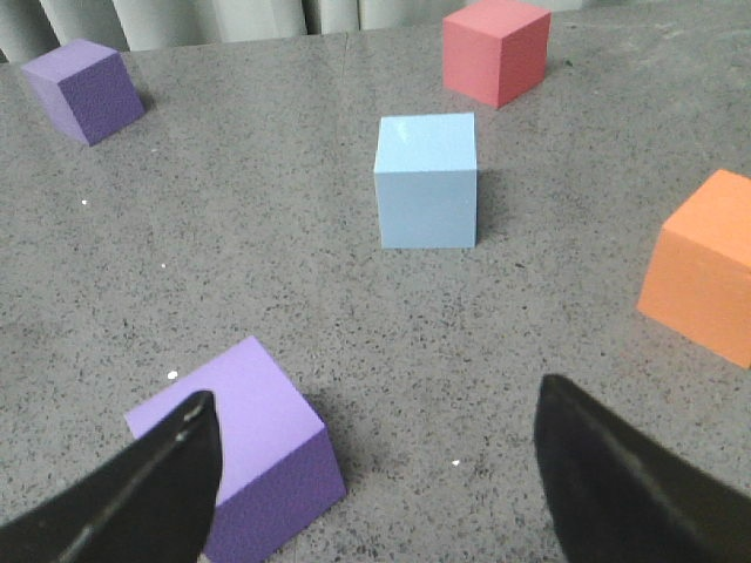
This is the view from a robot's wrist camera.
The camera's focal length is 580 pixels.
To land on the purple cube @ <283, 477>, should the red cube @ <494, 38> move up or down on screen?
down

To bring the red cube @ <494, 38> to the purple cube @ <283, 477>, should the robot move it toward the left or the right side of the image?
left

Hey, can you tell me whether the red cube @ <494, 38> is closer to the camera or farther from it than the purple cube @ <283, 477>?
farther

